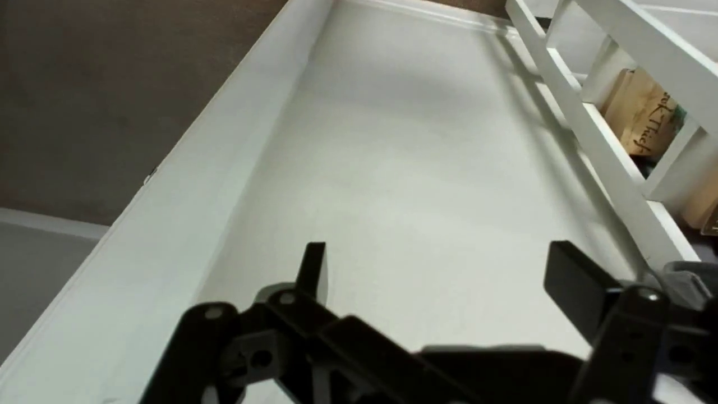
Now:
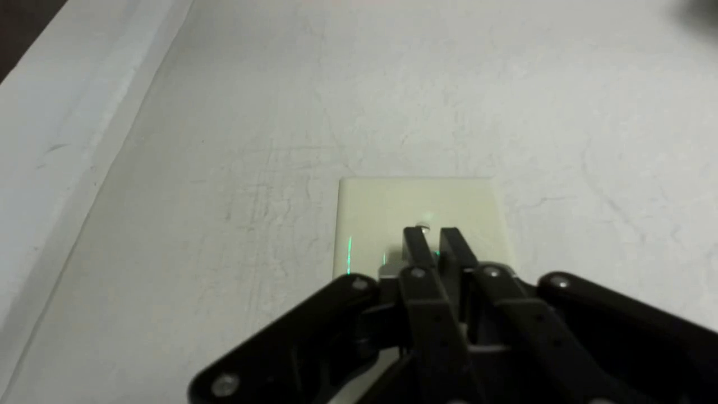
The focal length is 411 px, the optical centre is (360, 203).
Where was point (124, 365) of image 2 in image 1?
out of view
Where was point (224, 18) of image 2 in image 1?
[255, 257]
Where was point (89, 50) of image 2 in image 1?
[143, 285]
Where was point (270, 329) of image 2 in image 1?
on the gripper
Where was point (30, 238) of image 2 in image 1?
out of view
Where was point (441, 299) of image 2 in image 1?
on the gripper
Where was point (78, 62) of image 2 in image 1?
[133, 297]
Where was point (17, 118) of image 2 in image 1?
[72, 355]
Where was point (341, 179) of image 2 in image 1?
out of view
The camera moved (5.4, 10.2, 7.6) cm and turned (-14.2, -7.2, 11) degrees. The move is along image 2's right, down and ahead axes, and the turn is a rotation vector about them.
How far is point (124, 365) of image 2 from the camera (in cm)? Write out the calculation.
Match in image 1: out of view, so can't triangulate
Depth by eye: about 16.2 cm
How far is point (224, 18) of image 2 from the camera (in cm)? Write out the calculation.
Match in image 1: (255, 257)
Lens distortion: small
With the camera's turn undone = (255, 257) rotated by (14.2, 7.2, -11) degrees = (311, 169)
Shift in y = 169 - 18 = 151 px
Pixels from centre = 169 - 203 = -34 px
Depth = (focal length * move down - pixels from centre * move ahead) / shift = (411 * 10.2 - (-34) * 7.6) / 151 = (4192.2 - (-258.4)) / 151 = 4450.6 / 151 = 29.5 cm
